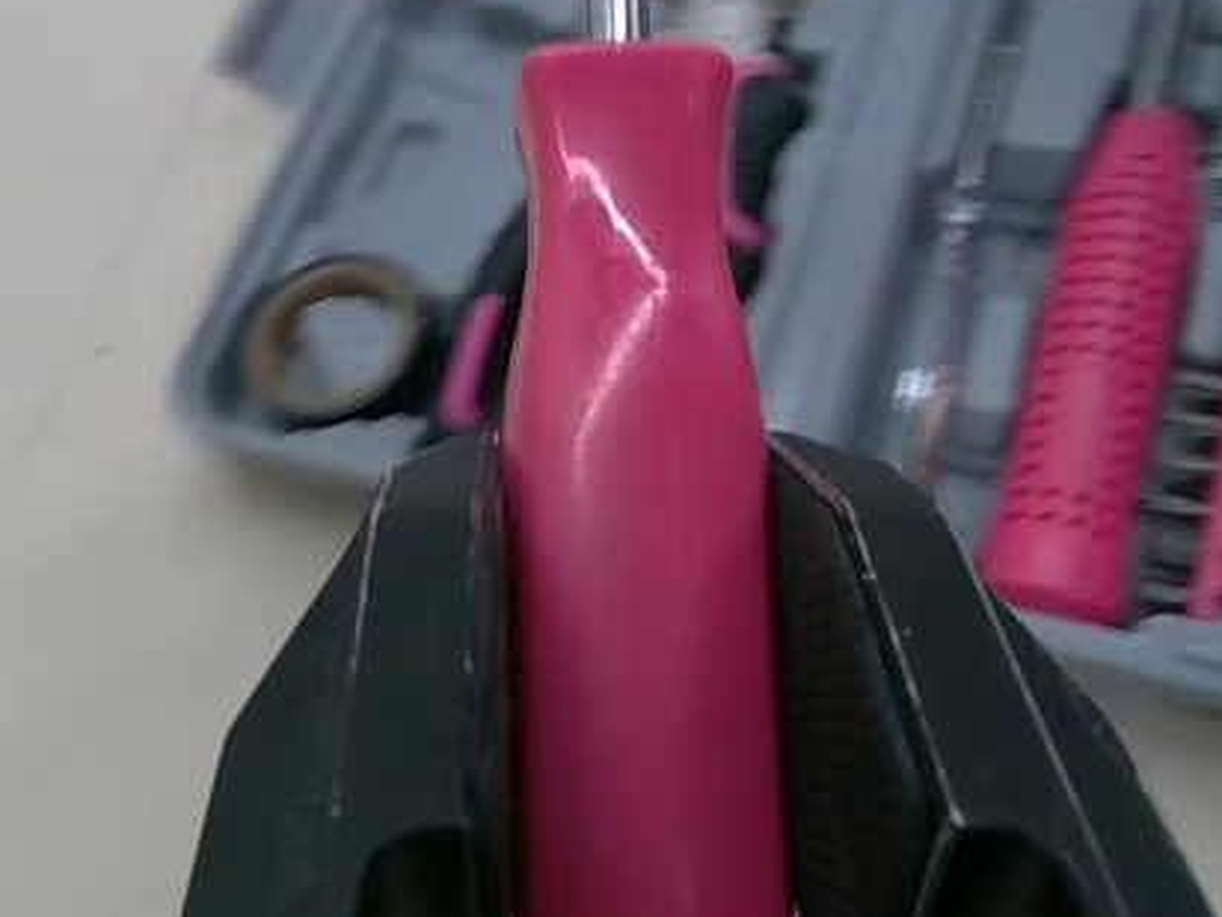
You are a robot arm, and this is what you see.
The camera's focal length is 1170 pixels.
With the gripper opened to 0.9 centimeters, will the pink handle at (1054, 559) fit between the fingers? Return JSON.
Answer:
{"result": false}
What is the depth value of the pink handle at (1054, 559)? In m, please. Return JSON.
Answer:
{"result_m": 0.177}
